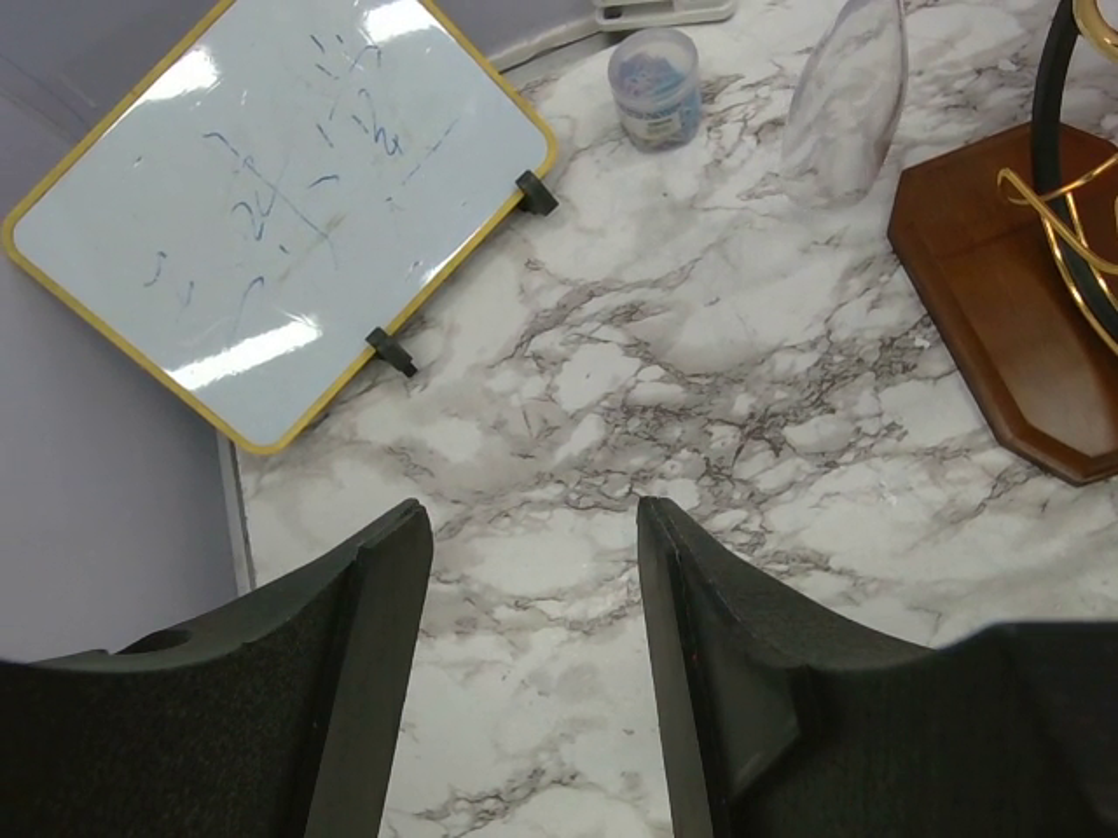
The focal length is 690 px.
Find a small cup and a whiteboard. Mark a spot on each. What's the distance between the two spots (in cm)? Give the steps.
Small cup: pixel (654, 65), depth ≈ 44.7 cm
Whiteboard: pixel (308, 164), depth ≈ 44.0 cm
Offset across the image ≈ 23.5 cm
Depth offset = 44.7 − 44.0 = 0.7 cm
Straight-line distance = √(offset across the image² + depth offset²) = √(23.5² + 0.7²) = 23.5 cm
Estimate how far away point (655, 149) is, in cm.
48.3
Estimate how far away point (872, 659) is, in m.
0.060
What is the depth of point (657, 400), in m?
0.437
